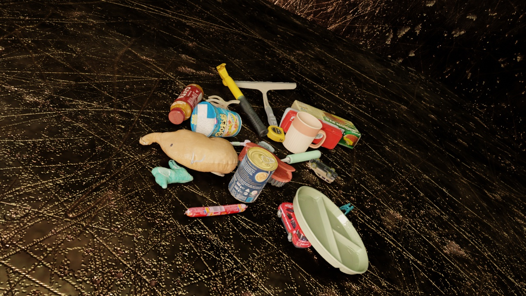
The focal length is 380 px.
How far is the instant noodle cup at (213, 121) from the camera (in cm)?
100.3
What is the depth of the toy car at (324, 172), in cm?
109.3
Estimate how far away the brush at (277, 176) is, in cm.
95.8
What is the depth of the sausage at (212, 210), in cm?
78.9
